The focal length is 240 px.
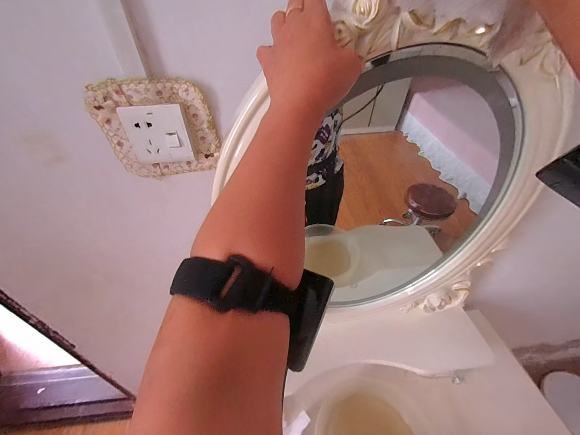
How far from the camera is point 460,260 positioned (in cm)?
52.5

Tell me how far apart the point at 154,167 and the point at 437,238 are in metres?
2.022

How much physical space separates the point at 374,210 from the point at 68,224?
6.661 ft

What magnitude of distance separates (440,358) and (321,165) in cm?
68.8

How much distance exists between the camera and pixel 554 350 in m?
1.320

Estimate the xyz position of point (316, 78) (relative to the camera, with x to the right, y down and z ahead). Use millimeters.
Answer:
(20, -104, 182)

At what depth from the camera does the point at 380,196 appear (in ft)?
7.126

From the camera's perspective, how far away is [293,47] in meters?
0.198

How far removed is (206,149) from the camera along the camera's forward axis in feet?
1.319

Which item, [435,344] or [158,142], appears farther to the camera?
[435,344]

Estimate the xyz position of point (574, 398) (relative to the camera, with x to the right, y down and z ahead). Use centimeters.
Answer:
(149.9, 95.4, 128.5)

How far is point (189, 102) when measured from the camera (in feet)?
1.160

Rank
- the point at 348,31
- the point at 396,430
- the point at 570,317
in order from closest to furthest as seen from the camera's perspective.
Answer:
the point at 348,31 → the point at 396,430 → the point at 570,317

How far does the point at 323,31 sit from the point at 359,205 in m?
2.109

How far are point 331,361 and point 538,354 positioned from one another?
1.483 m

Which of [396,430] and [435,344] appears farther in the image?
[435,344]

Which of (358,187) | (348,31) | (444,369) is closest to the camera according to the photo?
(348,31)

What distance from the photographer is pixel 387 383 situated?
641 millimetres

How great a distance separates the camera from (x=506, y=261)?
1.449 meters

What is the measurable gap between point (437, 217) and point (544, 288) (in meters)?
0.637

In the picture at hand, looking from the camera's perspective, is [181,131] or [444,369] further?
[444,369]

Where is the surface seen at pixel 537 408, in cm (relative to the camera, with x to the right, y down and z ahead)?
(64.2, 49.5, 63.2)

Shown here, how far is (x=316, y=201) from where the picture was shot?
0.940 meters
